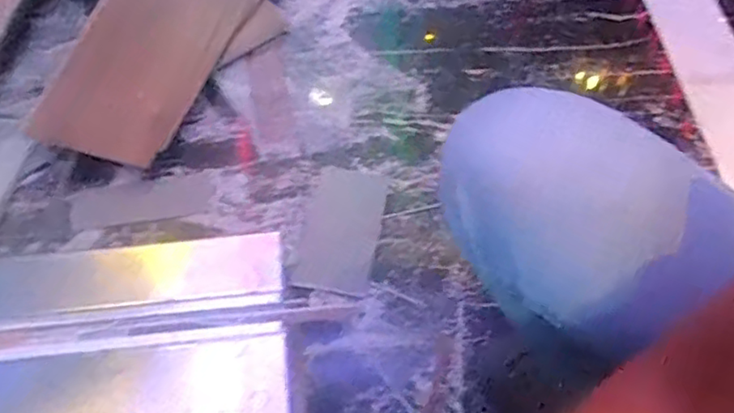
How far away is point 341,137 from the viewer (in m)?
0.924

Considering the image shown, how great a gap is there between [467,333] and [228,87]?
50.4 centimetres

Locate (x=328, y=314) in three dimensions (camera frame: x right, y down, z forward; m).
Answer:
(-0.031, 0.087, 0.514)

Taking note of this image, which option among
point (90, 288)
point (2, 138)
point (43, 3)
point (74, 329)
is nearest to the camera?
point (74, 329)

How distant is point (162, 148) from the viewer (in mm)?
904

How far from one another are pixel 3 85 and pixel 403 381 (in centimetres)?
71.3

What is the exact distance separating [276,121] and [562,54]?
1.495ft

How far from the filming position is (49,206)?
85.2 centimetres

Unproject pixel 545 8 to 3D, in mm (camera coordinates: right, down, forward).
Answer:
(287, -318, 1026)

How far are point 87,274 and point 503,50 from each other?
68.1 cm

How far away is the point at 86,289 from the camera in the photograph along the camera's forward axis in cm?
80.4

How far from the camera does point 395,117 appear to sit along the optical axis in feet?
3.063

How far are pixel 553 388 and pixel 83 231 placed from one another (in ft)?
2.020

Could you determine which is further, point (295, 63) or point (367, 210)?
point (295, 63)

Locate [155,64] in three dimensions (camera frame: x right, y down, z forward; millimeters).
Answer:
(-308, -207, 933)

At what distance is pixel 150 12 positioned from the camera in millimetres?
953

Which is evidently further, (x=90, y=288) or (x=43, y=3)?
(x=43, y=3)

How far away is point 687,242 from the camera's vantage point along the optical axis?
0.407m

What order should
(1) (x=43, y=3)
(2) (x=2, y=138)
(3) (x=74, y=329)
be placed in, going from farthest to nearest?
(1) (x=43, y=3), (2) (x=2, y=138), (3) (x=74, y=329)

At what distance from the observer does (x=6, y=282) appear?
2.591 ft

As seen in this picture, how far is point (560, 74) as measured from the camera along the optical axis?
97.9cm

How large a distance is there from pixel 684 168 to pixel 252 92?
67.3 cm
